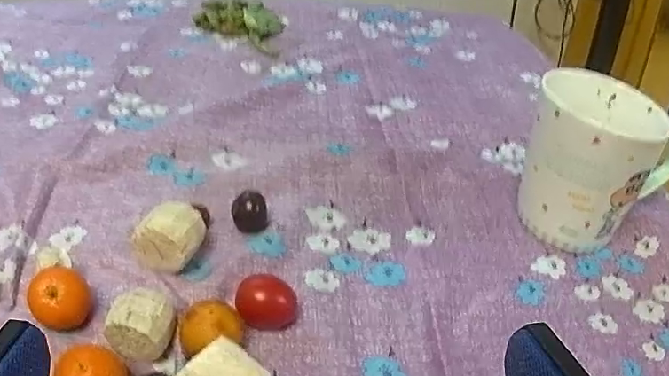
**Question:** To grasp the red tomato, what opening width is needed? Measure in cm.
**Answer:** About 3.4 centimetres, judging by the image.

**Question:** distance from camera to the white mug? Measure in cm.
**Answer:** About 29.5 centimetres from the camera.

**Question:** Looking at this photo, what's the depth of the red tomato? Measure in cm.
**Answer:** Close to 27.5 centimetres.

